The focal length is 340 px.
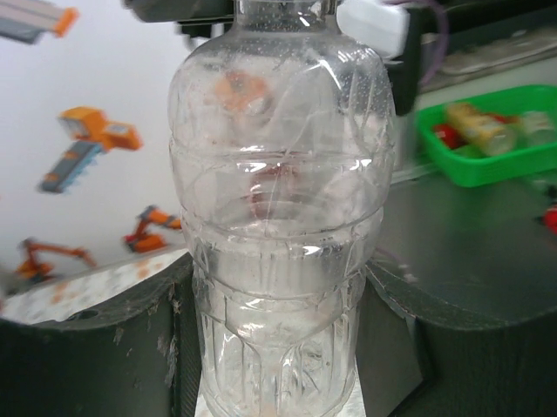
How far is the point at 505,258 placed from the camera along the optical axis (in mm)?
622

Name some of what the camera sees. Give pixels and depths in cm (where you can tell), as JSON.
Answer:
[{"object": "clear plastic bottle", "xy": [278, 225]}, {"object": "grey counter", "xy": [470, 252], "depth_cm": 64.8}]

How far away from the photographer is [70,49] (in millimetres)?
572

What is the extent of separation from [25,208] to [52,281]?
7.99 inches

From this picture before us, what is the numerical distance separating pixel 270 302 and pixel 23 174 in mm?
793

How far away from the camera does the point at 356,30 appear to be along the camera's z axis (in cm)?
34.8

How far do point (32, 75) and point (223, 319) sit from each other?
68.7 centimetres

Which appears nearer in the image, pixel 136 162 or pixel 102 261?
pixel 136 162

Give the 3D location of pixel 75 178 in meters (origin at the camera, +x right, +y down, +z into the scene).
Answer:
(-0.432, -0.065, 0.716)

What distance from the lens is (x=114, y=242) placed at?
84.2 cm

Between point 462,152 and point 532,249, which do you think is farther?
point 462,152

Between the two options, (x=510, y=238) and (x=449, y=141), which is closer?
(x=510, y=238)

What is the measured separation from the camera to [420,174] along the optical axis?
839 mm

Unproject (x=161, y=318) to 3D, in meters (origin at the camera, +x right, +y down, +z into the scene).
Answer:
(-0.029, 0.027, 0.083)

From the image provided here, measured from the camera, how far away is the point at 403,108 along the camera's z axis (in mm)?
445

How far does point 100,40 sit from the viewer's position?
573 millimetres

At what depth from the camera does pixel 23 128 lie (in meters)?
0.64

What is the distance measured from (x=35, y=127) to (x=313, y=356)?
2.430 feet
